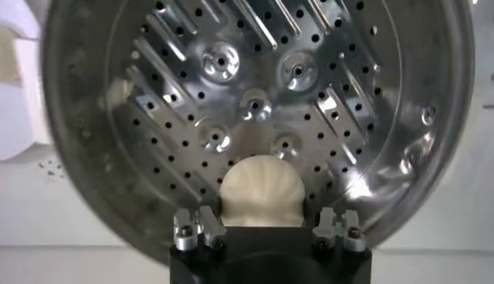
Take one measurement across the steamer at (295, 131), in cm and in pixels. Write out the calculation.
Physical size ≈ 29.8 cm
Edges: (52, 131), (460, 131)
Apparent size = 460 - 52 = 408 px
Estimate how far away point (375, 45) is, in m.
0.22
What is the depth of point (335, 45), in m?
0.22
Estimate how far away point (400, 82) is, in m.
0.23
